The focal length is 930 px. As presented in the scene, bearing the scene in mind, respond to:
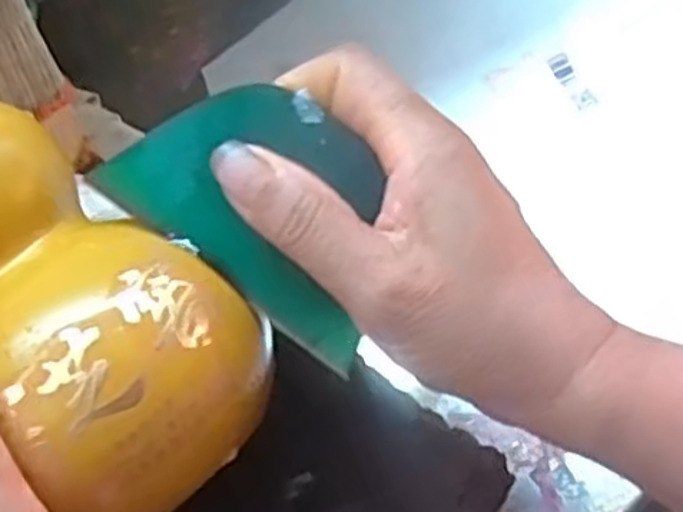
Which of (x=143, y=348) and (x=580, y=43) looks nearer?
(x=143, y=348)

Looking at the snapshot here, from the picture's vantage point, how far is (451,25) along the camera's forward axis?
1.491 ft

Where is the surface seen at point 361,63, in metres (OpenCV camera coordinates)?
(0.006, -0.057, 0.275)

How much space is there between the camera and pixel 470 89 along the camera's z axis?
0.44 meters

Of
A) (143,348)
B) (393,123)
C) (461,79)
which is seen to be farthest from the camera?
(461,79)

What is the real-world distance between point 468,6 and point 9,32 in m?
0.23

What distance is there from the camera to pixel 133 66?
46.4cm

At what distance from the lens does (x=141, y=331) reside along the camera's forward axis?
9.40 inches

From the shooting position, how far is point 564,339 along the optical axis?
0.825 feet

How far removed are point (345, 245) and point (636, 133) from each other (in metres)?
0.22

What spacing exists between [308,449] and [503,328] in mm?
97

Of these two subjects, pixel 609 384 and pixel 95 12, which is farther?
pixel 95 12

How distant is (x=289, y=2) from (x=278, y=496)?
0.27 metres

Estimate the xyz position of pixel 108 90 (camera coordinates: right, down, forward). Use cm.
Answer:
(-11.3, -8.0, 45.5)

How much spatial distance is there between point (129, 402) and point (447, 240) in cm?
9.3

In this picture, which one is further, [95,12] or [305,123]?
[95,12]

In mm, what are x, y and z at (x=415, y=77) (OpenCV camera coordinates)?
(36, -86, 445)

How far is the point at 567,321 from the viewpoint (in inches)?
10.06

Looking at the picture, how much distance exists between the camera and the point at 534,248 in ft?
0.88

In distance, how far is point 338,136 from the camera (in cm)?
27.4

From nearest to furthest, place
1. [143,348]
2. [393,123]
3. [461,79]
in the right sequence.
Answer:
[143,348]
[393,123]
[461,79]

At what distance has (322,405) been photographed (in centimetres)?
31.8

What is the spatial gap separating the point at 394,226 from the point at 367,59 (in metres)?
0.05
